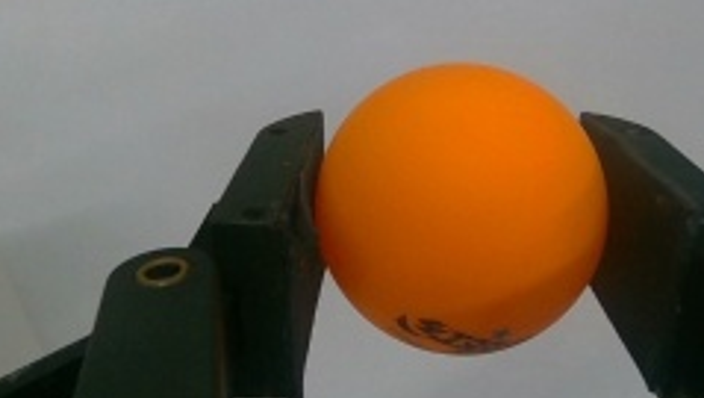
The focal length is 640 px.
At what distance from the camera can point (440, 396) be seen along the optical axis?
22.6 centimetres

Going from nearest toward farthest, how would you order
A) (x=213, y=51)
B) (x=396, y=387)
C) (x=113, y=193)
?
1. (x=396, y=387)
2. (x=113, y=193)
3. (x=213, y=51)

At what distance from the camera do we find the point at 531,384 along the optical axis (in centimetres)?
23.1

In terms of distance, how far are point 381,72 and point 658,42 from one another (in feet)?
0.476

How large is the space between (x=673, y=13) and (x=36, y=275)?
31.8 cm

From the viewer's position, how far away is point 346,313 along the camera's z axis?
0.236 meters

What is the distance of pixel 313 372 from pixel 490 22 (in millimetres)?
185

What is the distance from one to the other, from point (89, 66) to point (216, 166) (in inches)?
2.89

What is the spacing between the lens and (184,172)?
256 mm

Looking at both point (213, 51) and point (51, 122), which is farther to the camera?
point (213, 51)

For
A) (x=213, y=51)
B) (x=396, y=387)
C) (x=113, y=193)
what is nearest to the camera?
(x=396, y=387)

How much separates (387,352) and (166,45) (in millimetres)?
161

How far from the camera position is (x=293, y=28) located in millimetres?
291

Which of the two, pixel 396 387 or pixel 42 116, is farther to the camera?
pixel 42 116

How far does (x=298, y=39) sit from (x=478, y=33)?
86mm

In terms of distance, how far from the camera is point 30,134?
25.8 cm

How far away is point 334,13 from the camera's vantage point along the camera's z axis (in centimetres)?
29.7

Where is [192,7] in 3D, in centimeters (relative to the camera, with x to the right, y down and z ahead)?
(-7.2, -8.8, 29.1)

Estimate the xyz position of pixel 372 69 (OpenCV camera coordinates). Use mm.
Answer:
(10, -59, 285)

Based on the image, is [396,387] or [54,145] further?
[54,145]

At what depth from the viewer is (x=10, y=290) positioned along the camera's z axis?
22.4 centimetres

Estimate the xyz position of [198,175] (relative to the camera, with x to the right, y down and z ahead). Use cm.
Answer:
(-6.0, -1.0, 25.5)

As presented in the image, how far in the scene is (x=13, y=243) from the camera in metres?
0.239
